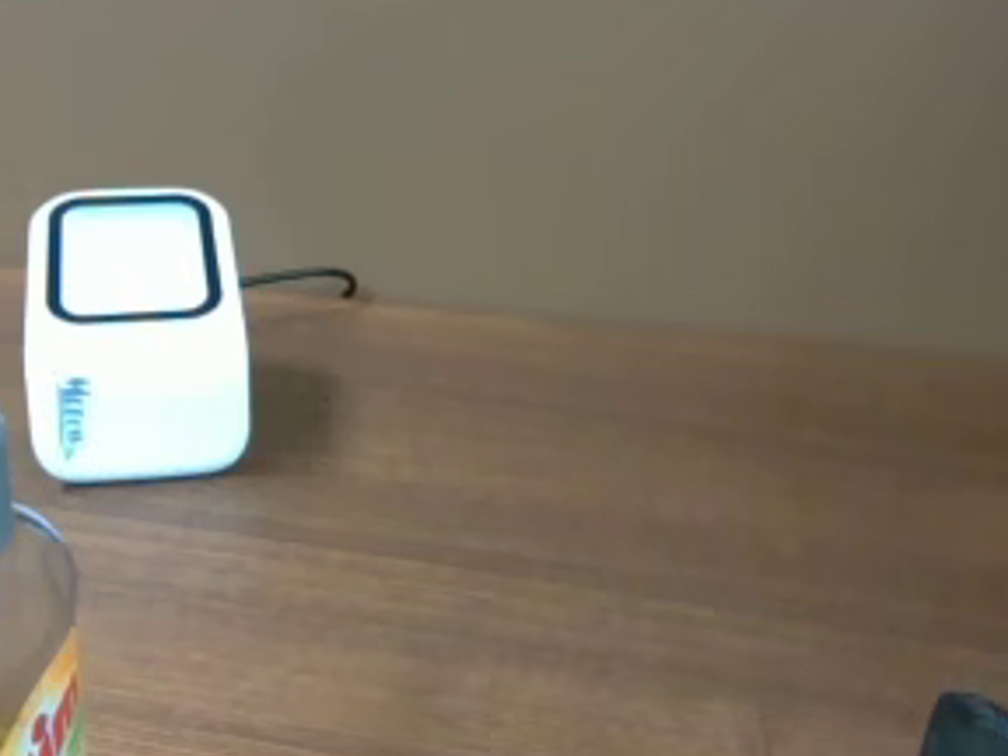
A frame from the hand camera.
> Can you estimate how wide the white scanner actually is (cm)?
8.7
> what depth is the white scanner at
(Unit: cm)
45.4
